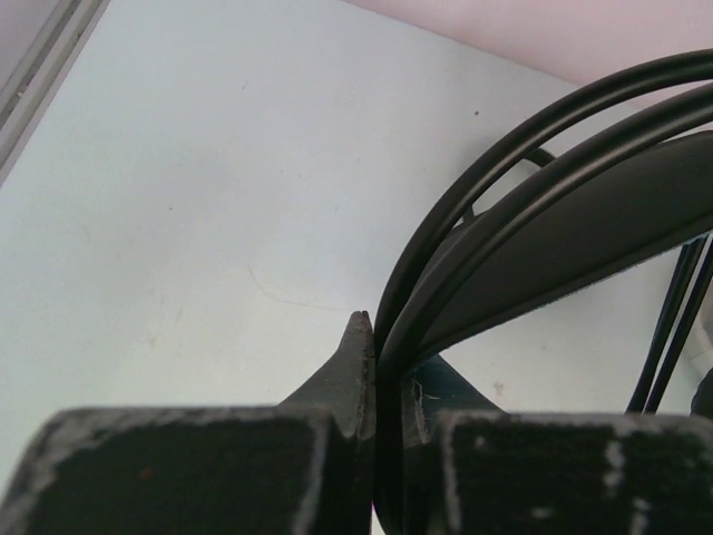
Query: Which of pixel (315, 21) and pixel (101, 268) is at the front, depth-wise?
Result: pixel (101, 268)
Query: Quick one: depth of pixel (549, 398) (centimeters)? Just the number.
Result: 47.7
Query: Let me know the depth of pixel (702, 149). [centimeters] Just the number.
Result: 8.4
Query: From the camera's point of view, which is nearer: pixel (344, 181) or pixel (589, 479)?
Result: pixel (589, 479)
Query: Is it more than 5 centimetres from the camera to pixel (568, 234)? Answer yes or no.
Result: yes
